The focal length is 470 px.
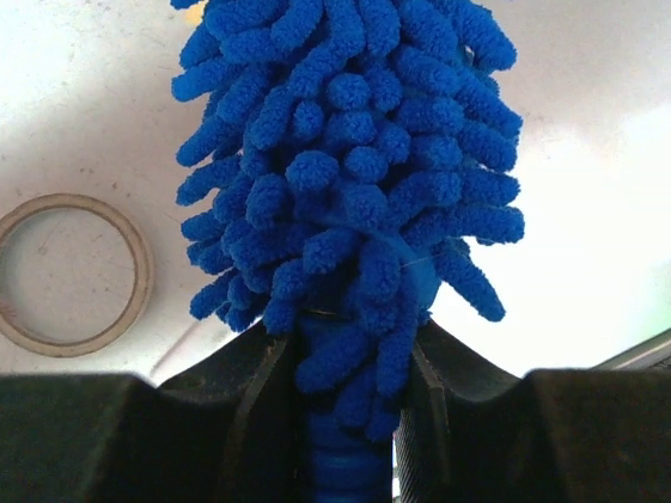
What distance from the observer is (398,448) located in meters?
0.112

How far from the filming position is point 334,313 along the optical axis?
4.16 inches

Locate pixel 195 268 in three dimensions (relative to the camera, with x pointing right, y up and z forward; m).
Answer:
(-0.081, -0.010, 0.277)

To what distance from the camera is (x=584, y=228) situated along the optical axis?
0.284 m

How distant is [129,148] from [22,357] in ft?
0.442

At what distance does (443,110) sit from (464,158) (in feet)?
0.044

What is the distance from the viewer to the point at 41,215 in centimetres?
27.3

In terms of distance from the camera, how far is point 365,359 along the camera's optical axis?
0.102 meters

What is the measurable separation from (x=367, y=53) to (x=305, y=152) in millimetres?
26

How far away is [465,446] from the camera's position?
5.3cm

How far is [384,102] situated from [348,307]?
0.045m

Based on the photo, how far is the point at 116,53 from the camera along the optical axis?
0.274 m

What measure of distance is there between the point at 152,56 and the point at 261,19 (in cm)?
20.3

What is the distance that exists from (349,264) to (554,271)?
22.4cm

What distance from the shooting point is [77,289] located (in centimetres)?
27.5

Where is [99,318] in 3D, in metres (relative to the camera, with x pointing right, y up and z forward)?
(-0.135, -0.038, 0.275)

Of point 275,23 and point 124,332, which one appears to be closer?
point 275,23

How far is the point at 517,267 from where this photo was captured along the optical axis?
11.13 inches

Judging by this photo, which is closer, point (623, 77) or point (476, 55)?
point (476, 55)

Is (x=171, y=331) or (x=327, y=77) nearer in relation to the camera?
(x=327, y=77)

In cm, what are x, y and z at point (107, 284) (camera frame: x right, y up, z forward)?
(-13.1, -1.9, 27.5)
